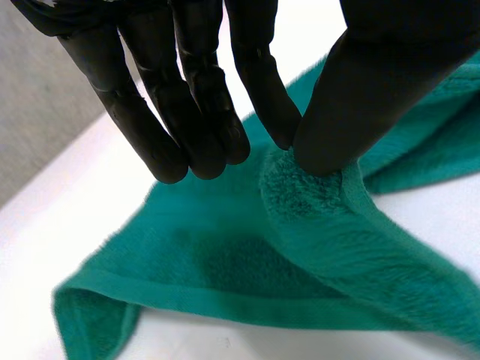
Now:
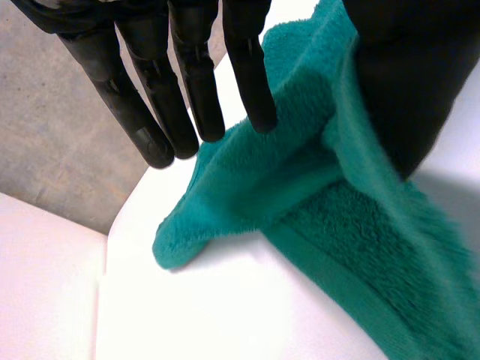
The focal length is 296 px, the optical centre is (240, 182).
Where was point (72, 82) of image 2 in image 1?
out of view
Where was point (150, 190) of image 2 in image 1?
[13, 221]
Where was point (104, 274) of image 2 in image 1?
out of view
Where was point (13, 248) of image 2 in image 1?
out of view
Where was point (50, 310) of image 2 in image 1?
out of view
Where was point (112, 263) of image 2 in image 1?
out of view
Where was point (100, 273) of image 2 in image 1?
out of view
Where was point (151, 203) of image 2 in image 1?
[12, 236]
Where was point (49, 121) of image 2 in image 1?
out of view
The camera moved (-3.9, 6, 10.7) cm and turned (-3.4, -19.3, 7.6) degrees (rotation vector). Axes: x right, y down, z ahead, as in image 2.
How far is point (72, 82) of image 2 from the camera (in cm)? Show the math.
Same point in image 1: out of view, so can't triangulate
Depth ~ 49.7 cm
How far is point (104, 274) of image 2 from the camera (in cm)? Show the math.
Same point in image 1: out of view, so can't triangulate
Depth ~ 47.7 cm
